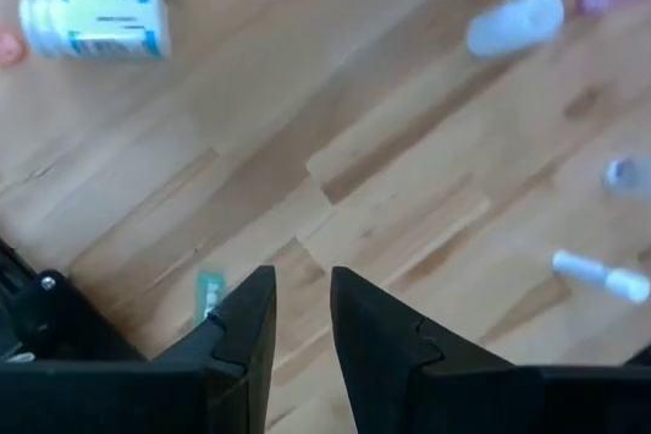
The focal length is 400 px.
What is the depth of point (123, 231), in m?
0.316
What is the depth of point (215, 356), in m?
0.060
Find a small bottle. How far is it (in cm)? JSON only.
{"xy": [633, 172], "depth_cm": 35.8}
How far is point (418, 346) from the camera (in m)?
0.064
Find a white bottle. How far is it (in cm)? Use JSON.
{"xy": [522, 23], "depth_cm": 25.9}
